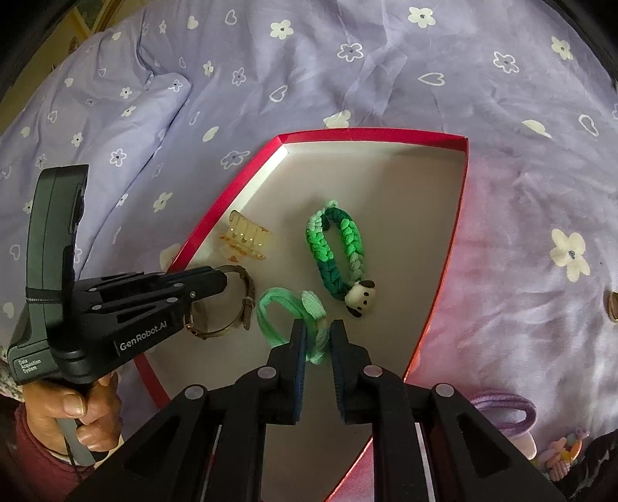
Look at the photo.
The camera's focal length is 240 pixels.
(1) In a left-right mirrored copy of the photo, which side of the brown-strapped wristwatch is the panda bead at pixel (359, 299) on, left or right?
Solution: Left
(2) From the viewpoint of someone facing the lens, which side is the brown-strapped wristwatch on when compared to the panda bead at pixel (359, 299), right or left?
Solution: Right
